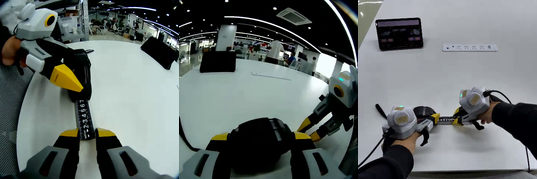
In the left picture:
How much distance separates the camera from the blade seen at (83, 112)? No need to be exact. 13 centimeters
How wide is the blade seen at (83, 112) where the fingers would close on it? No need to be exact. 2 centimeters
